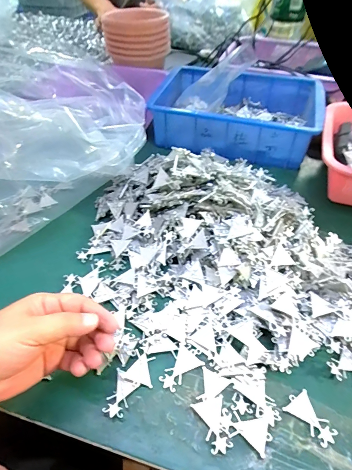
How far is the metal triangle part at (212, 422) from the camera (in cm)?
27.6
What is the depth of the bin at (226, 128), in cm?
60.1
